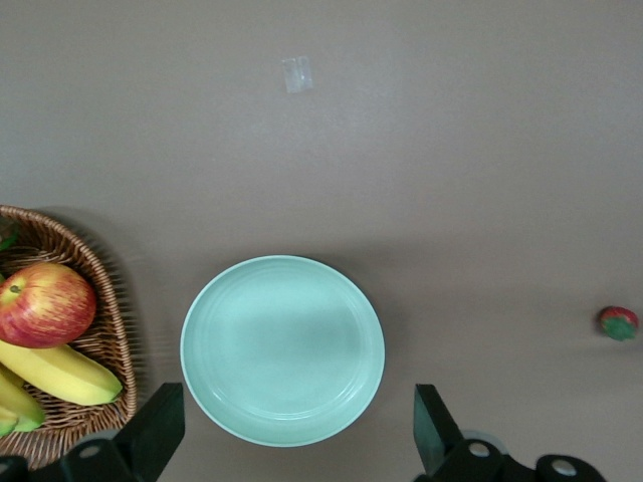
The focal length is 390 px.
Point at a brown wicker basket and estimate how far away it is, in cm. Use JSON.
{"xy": [117, 329], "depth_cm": 36.2}
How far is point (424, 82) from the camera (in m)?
0.356
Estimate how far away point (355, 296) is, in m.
0.370
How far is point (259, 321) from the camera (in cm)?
39.3
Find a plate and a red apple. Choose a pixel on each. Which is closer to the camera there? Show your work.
Plate: at (282, 347), depth ≈ 39.8 cm
Red apple: at (45, 304), depth ≈ 31.8 cm
Compare the depths: 31.8 < 39.8
Answer: red apple
